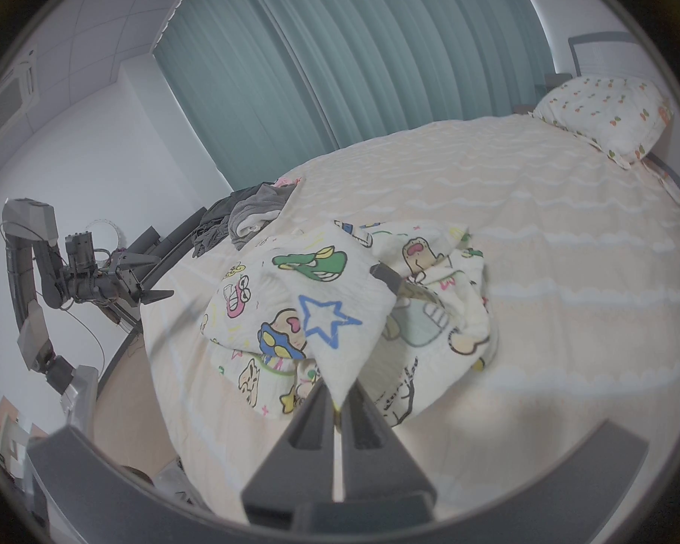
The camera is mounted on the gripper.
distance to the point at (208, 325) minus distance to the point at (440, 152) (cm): -22.1
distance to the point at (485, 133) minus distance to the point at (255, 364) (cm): 30.3
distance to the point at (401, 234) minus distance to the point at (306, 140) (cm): -129.5
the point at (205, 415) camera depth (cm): 15.0
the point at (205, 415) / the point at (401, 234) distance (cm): 27.5
